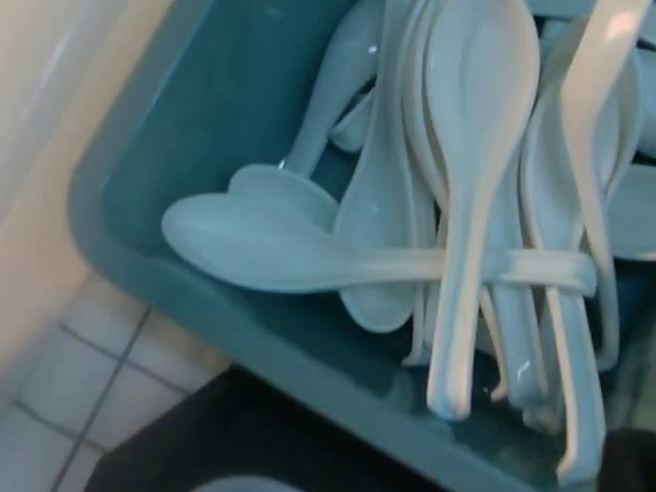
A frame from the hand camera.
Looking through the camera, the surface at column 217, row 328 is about 11.5 inches away.
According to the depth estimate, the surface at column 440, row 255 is 12.3 inches from the camera.
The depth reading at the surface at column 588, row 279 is 11.7 inches.
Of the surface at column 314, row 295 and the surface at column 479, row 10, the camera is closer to the surface at column 479, row 10.
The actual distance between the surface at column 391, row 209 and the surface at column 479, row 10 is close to 3.2 inches.
